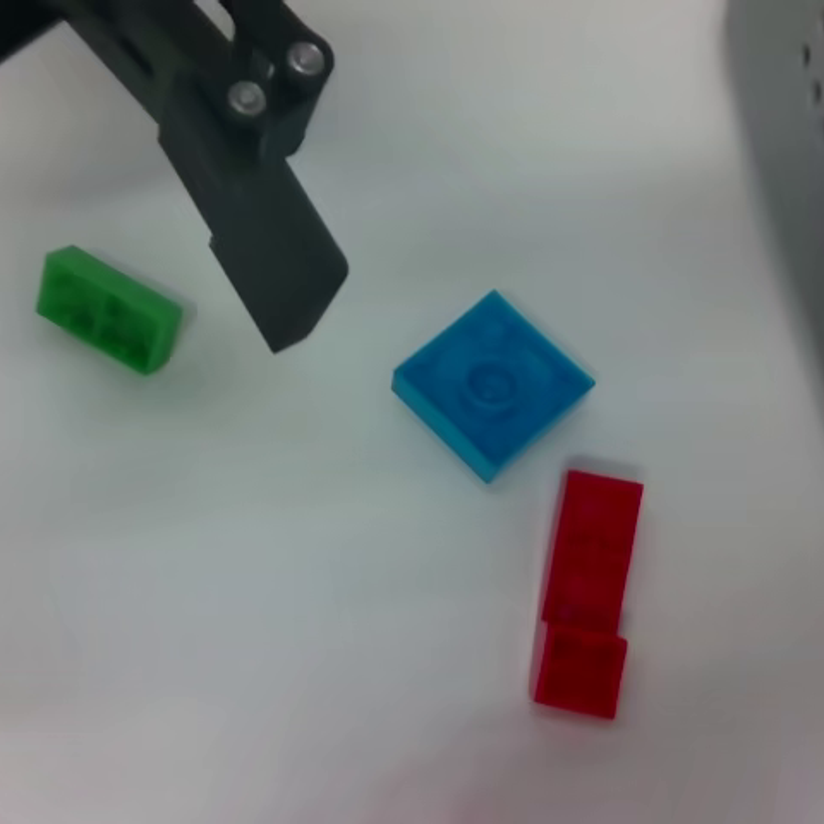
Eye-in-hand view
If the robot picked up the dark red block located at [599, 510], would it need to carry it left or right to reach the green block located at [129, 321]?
left
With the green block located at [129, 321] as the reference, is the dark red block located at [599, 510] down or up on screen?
down
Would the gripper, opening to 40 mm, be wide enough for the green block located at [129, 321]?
yes
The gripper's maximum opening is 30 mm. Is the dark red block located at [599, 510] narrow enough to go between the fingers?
yes
